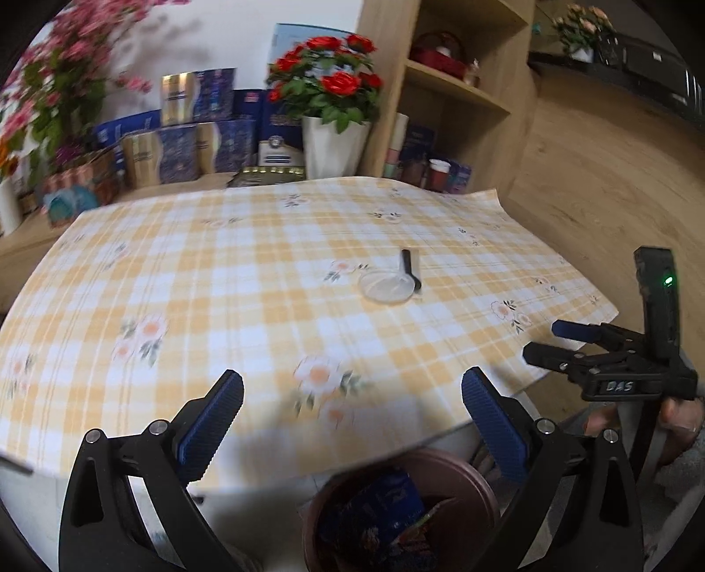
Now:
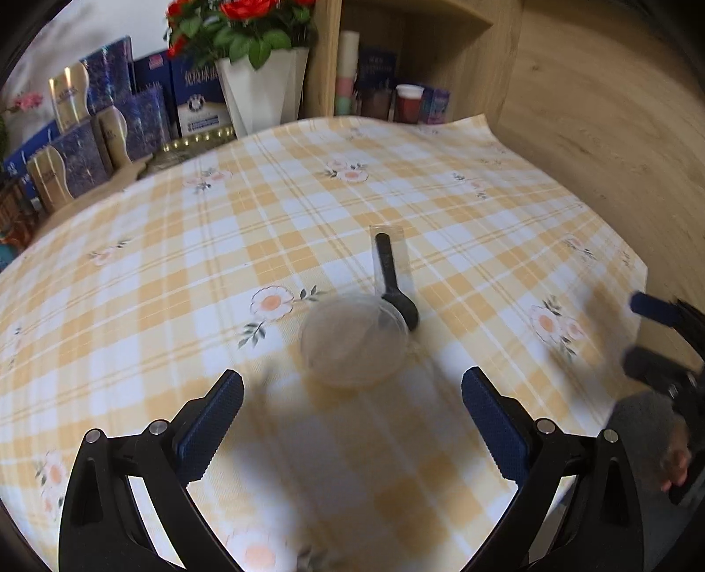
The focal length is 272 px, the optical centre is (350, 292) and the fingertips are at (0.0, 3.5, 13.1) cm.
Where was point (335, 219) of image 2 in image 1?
[379, 238]
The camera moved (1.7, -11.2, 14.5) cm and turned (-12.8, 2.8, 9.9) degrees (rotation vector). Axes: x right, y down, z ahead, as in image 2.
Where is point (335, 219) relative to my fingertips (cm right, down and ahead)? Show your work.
In image 1: (379, 238)
Lens distortion: small
With the camera's turn undone = (379, 238) rotated by (12.8, -2.8, -9.9) degrees = (351, 168)
Shift in y = 168 - 219 = -51 px
Pixels from centre = 168 - 292 = -124 px
Depth = (focal length * move down - pixels from centre * move ahead) / shift = (272 * (-11.2) - (-124) * 14.5) / (-51) = (-3046.4 - (-1798)) / (-51) = -1248.4 / (-51) = 24.5 cm
Right of the camera = (x - centre x) * depth / focal length = (335 - 350) * 24.5 / 272 = -1.4 cm
Down from the camera = (y - centre y) * depth / focal length = (219 - 292) * 24.5 / 272 = -6.6 cm
Offset = (right, down, depth) - fingertips = (-1.4, -6.6, 24.5) - (0.0, 3.5, 13.1) = (-1.4, -10.1, 11.4) cm
Between the fingers? no
